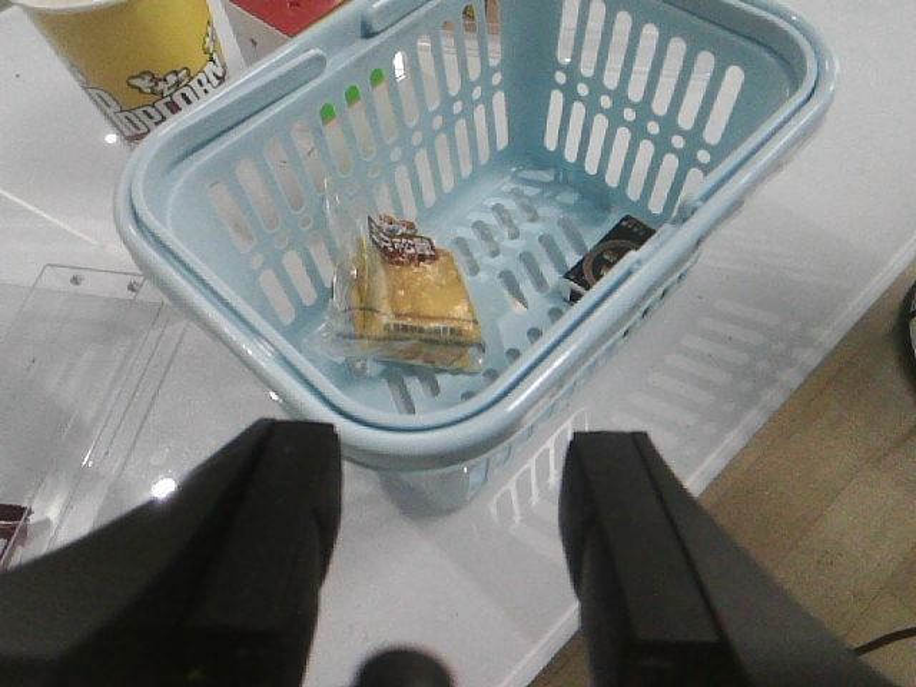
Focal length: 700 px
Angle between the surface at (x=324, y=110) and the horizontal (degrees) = 89
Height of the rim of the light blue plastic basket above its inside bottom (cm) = 18.2
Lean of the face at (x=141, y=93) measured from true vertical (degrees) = 6
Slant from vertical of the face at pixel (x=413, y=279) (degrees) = 61
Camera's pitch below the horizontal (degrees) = 60
